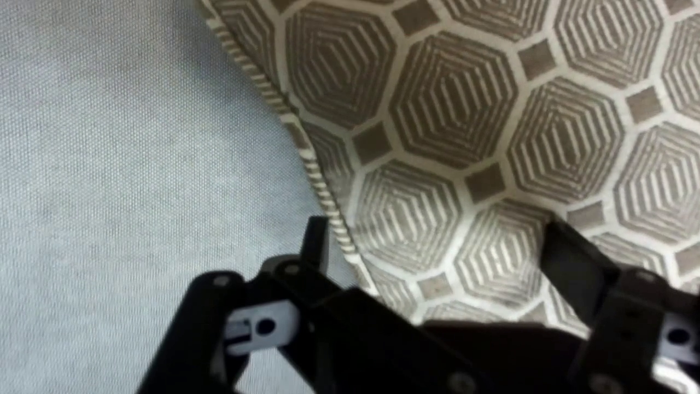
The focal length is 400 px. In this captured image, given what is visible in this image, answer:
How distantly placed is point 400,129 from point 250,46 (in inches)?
2.62

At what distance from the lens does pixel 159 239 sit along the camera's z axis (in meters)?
0.208

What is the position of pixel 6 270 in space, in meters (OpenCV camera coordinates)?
(-0.157, 0.033, 0.182)

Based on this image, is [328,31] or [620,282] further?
[328,31]

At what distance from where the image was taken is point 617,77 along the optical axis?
0.152 metres

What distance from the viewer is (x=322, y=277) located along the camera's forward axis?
0.112 meters

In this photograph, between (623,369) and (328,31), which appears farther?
(328,31)

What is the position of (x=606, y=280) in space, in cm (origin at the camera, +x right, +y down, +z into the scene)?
(7.8, 2.5, 12.3)

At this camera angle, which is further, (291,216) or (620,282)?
(291,216)

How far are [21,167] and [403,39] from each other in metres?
0.177

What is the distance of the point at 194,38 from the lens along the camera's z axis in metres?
0.202

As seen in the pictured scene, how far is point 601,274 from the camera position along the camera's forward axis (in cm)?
12.4

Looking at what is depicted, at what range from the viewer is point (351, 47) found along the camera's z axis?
0.150m

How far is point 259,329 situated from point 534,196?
114 millimetres

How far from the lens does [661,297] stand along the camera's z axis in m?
0.107

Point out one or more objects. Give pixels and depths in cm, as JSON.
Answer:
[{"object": "beige pillow", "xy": [453, 99], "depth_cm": 15.2}]

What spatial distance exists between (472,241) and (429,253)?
0.018 meters

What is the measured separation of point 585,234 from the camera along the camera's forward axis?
0.161 metres
